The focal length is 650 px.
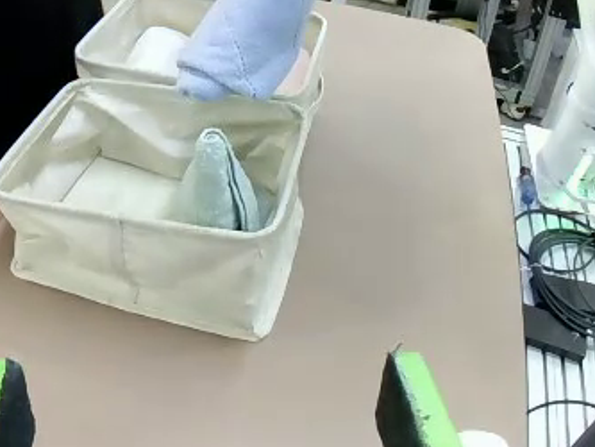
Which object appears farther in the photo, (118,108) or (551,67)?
(551,67)

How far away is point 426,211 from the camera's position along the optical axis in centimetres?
79.4

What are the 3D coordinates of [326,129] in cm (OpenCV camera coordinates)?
(4.1, -12.8, 88.7)

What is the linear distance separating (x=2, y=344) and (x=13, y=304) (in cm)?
4.9

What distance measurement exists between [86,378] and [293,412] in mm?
191

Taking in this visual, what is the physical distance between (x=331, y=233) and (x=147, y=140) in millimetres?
236

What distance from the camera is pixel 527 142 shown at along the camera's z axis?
118.2cm

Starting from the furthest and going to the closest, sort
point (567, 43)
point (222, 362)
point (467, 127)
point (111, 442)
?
point (567, 43)
point (467, 127)
point (222, 362)
point (111, 442)

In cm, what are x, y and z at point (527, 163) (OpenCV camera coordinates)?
(42.5, -10.5, 113.8)

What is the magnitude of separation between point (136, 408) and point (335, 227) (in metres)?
0.317

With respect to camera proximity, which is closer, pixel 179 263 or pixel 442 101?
pixel 179 263

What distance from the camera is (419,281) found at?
2.321ft

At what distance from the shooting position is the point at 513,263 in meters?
0.750

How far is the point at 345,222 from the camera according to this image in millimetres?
759

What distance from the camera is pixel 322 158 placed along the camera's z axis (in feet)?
2.763

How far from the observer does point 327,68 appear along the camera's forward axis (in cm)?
100.9

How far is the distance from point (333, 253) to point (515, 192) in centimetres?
49.4

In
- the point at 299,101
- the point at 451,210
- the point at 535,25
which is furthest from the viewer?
the point at 535,25

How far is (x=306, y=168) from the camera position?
2.697ft

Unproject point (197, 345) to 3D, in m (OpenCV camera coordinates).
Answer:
(-0.094, 0.118, 0.607)

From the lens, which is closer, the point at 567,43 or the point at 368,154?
the point at 368,154

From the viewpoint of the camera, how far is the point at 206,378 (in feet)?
1.910

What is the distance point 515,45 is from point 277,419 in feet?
8.061
